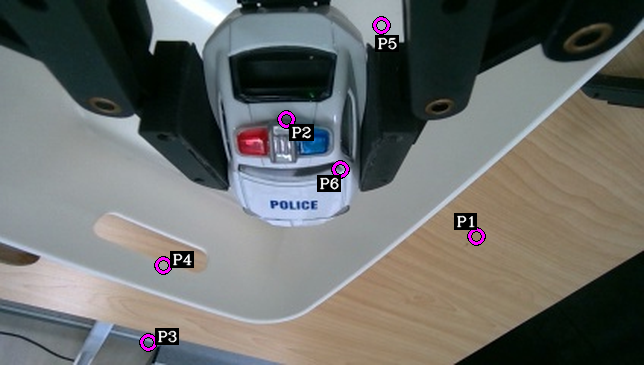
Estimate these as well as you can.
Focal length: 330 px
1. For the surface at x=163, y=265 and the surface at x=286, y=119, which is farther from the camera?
surface at x=163, y=265
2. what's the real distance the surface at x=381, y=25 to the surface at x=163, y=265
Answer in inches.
7.8
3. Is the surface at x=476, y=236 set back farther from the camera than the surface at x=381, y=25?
yes
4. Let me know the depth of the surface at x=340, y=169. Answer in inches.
3.4
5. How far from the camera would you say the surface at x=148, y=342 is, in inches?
59.6
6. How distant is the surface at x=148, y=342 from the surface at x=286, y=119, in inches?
71.1
